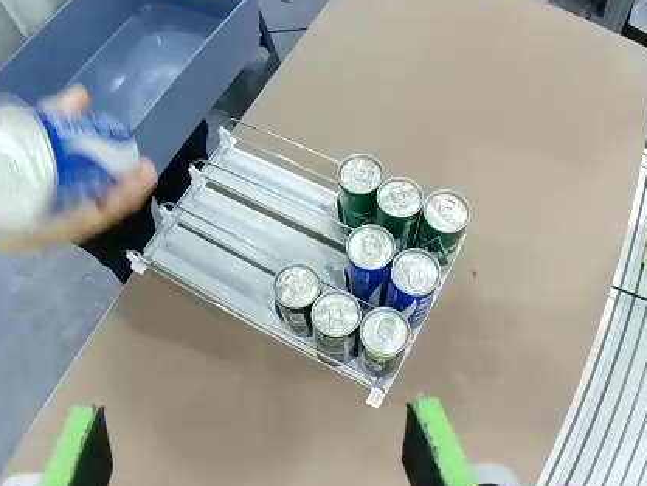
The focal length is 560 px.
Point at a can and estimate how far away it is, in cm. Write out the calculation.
Position in the image: (371, 243)
Endpoints: (349, 258), (388, 269)
Apparent span = sqrt((388 - 349)^2 + (269 - 258)^2) = 41 px
Physical span: about 4.2 cm
Depth = focal length * physical span / apparent span = 560 * 4.2 / 41 = 57.4 cm
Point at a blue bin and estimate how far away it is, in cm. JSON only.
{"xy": [157, 36], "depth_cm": 68.7}
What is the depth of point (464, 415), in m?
0.618
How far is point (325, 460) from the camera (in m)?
0.623
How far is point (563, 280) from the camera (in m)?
0.666
